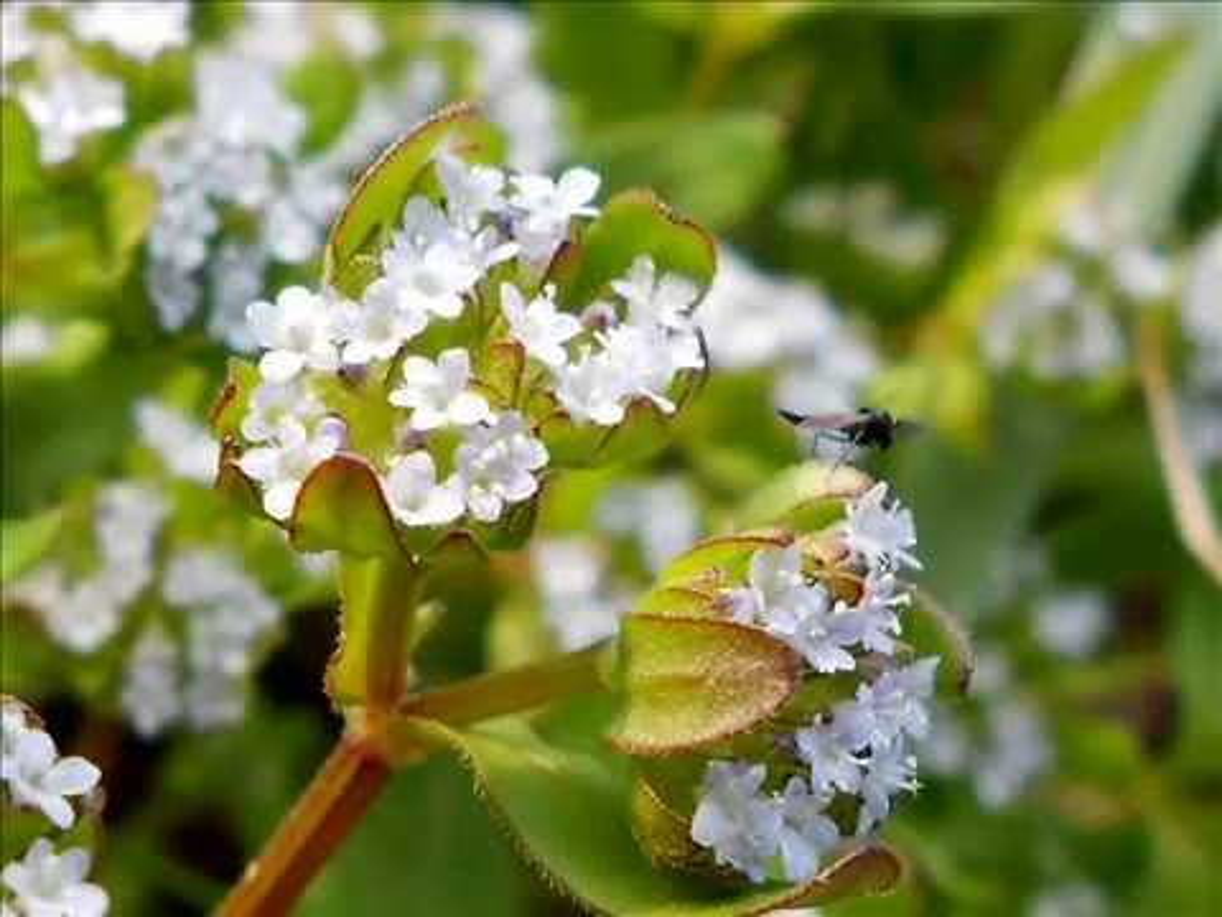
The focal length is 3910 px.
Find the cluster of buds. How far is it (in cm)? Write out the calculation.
Pixel: (467, 345)
Endpoints: (227, 447), (706, 243)
Size in the image = sqrt((706 - 227)^2 + (447 - 243)^2) = 521 px
Actual size ≈ 1.0 cm
Distance = focal length * actual size / size in the image = 3910 * 1.0 / 521 = 7.5 cm
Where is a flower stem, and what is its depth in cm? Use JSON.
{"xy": [510, 689], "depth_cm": 8.0}
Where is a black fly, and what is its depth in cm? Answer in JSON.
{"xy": [851, 429], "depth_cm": 8.2}
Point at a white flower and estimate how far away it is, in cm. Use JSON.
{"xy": [737, 818], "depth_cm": 7.5}
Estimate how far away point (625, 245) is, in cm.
8.0
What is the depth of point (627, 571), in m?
0.10
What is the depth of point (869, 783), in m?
0.07
